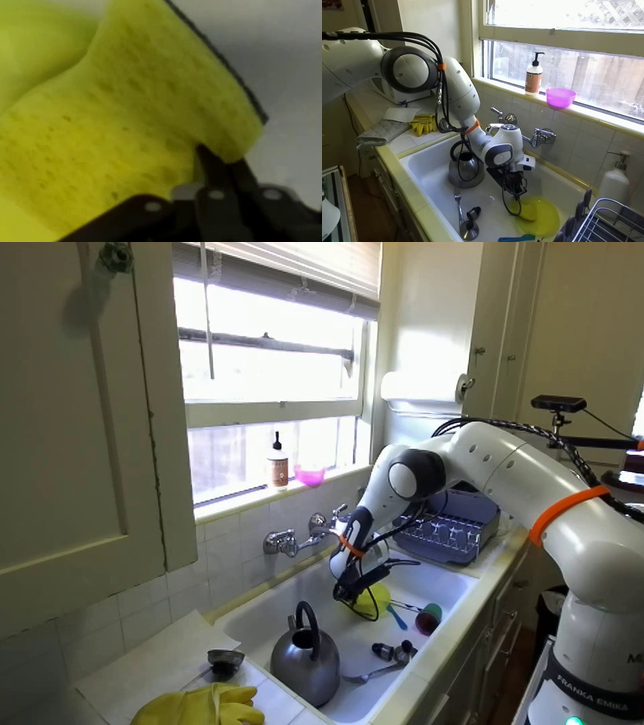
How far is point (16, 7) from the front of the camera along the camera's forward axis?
0.185 m

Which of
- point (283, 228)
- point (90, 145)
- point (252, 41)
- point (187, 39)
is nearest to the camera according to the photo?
point (283, 228)

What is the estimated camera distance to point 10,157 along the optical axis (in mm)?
183

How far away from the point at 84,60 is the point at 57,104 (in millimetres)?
20

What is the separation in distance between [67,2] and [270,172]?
0.122 metres

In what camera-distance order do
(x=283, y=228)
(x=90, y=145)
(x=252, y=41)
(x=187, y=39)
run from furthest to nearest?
(x=252, y=41) → (x=90, y=145) → (x=187, y=39) → (x=283, y=228)

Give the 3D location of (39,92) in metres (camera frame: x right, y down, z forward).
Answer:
(-0.047, -0.011, 0.170)

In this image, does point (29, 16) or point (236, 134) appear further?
point (29, 16)

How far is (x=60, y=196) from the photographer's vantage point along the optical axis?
185 mm

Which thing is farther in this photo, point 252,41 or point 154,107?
point 252,41

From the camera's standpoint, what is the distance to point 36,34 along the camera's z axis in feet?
0.617

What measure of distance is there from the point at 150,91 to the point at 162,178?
0.035 meters

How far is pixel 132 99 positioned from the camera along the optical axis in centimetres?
16.1

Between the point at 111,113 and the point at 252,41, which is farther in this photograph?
the point at 252,41

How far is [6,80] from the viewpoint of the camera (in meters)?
0.198

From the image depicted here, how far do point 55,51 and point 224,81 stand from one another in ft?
0.258

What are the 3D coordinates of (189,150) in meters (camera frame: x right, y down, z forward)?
(0.010, 0.011, 0.164)

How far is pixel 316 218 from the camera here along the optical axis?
0.412ft

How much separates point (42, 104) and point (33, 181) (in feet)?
0.123

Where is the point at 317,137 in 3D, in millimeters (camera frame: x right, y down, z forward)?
(70, 8, 208)

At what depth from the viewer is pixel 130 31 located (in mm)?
151

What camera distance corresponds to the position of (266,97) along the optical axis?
0.666ft

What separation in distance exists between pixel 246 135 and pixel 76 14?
0.298ft
